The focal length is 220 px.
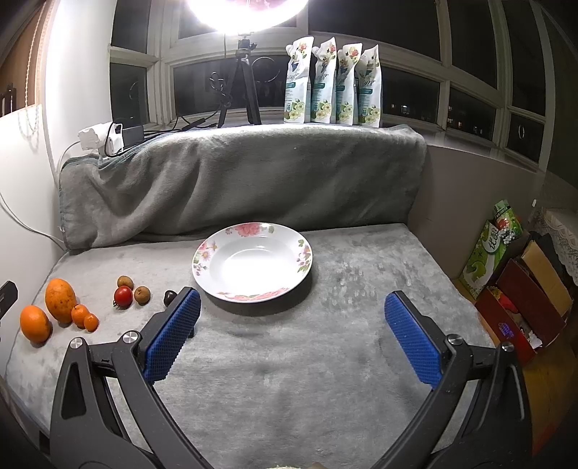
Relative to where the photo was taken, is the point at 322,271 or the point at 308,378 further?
the point at 322,271

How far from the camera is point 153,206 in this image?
354mm

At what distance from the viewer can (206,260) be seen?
32.7cm

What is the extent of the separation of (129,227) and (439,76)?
1.586 metres

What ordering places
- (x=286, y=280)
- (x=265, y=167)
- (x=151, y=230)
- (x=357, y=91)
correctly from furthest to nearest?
(x=357, y=91)
(x=151, y=230)
(x=265, y=167)
(x=286, y=280)

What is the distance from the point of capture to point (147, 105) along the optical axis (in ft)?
2.670

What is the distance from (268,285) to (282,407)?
172mm

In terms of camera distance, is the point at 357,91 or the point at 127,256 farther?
the point at 357,91

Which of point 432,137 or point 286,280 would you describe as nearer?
point 286,280

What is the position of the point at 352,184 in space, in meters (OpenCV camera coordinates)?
(0.113, -0.079, 0.395)

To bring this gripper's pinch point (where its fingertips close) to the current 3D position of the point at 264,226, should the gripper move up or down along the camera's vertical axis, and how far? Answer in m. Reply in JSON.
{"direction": "up", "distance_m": 0.039}

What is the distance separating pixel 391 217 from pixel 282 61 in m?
0.950

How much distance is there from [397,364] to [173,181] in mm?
426

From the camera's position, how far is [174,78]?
2.775 ft

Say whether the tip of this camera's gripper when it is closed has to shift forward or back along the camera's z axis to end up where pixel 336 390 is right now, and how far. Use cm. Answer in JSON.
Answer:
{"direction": "forward", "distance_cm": 4.9}

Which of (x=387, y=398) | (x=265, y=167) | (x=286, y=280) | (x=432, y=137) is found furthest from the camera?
(x=432, y=137)

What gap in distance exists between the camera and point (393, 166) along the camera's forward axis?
1.250ft

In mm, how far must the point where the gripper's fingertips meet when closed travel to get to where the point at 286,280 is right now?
179

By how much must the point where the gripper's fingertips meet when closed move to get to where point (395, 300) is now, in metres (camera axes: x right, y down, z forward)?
(0.052, 0.001, -0.029)

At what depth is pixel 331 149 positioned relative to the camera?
35.9 centimetres

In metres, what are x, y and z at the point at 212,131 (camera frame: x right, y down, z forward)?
(-0.134, -0.165, 0.340)

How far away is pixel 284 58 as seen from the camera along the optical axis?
86.9 centimetres

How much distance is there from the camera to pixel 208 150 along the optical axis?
1.083 ft

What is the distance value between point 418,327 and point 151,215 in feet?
1.417

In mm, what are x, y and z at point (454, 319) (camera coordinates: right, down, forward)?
(227, 128, 229)

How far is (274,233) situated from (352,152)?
198 mm

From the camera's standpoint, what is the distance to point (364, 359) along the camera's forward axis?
206 mm
